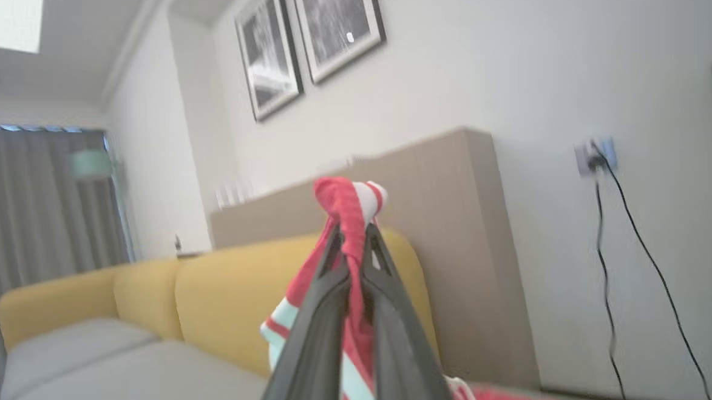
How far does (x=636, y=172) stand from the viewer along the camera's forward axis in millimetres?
757

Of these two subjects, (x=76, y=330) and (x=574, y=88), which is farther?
(x=76, y=330)

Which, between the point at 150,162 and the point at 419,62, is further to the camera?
the point at 150,162

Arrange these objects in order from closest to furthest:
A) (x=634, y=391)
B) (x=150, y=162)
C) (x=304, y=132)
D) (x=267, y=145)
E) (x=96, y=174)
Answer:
(x=634, y=391)
(x=304, y=132)
(x=267, y=145)
(x=150, y=162)
(x=96, y=174)

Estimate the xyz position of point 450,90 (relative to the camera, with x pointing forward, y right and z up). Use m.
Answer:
(1.049, 0.332, 0.387)

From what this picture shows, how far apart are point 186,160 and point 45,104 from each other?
6.935 ft

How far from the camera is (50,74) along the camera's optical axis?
236.0 cm

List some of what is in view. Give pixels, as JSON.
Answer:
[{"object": "garment", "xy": [349, 203]}]

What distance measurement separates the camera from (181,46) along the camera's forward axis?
70.61 inches

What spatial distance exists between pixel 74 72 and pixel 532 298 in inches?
141.39

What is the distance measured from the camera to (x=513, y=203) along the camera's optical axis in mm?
948

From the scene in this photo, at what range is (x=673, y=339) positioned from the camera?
2.379 feet

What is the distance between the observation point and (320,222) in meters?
1.136

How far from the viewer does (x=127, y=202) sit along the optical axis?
106.34 inches

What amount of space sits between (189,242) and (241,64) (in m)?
1.172

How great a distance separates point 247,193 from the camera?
187.8 cm

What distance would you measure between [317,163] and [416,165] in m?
0.729

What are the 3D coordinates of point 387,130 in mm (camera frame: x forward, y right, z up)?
(1222, 129, 284)
